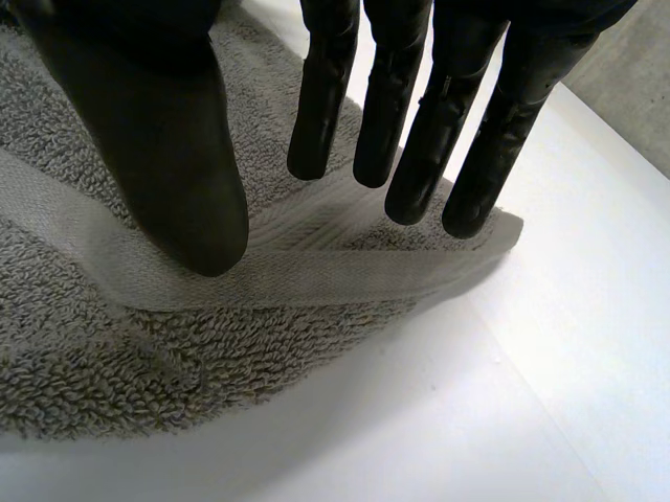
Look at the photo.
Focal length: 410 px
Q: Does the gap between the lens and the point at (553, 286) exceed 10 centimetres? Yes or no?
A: Yes.
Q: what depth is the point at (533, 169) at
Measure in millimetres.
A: 375 millimetres.
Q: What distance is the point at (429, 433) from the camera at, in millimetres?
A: 165 millimetres.
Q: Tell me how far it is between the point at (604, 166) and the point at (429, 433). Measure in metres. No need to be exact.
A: 0.45 metres.
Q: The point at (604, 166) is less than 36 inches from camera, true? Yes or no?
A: Yes.
